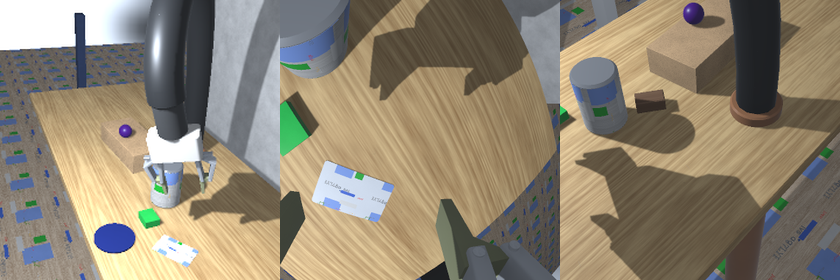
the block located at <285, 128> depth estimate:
155 mm.
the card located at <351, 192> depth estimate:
205 mm.
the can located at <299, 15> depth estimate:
74 mm.
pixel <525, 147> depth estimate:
304 mm.
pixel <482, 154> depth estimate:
268 mm.
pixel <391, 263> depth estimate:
240 mm.
